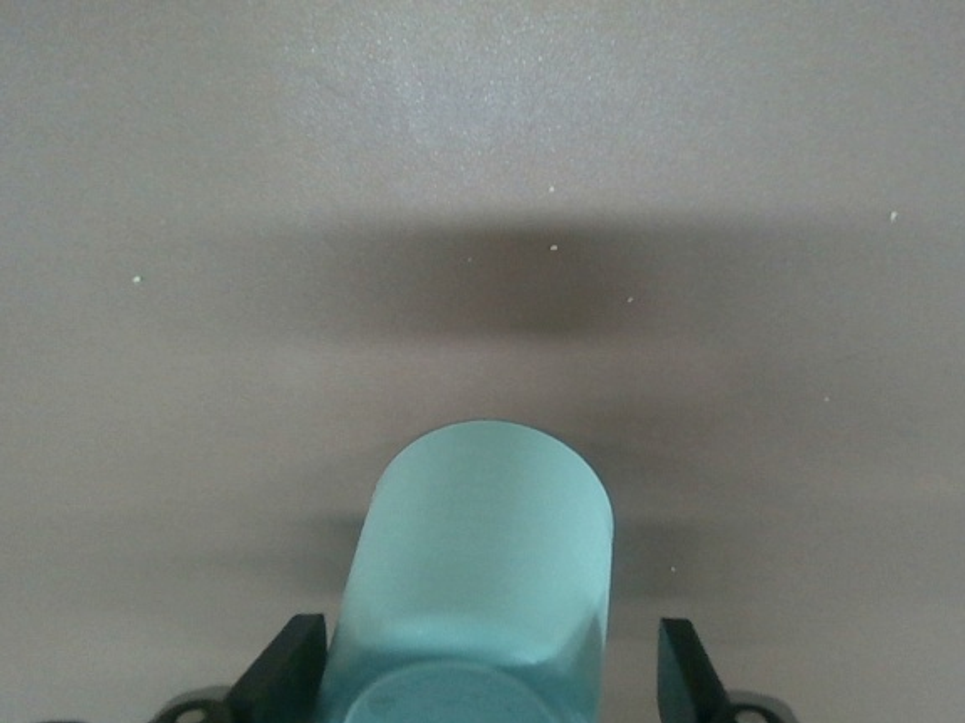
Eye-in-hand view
> gap between jaw tips and the cup at (489,572)? Tell me briefly.
Looks like 3.9 cm.
